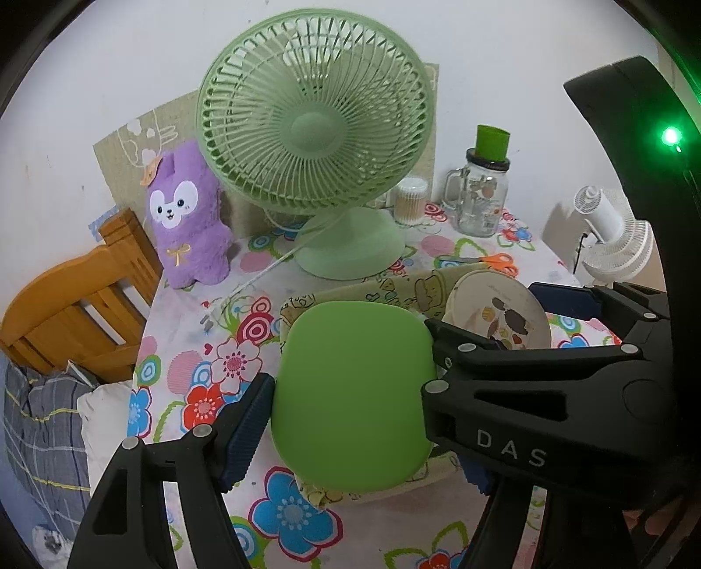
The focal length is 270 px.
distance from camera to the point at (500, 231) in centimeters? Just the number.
43.8
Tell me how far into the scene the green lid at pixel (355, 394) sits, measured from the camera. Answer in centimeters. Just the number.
11.2
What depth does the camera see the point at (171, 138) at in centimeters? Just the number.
29.1
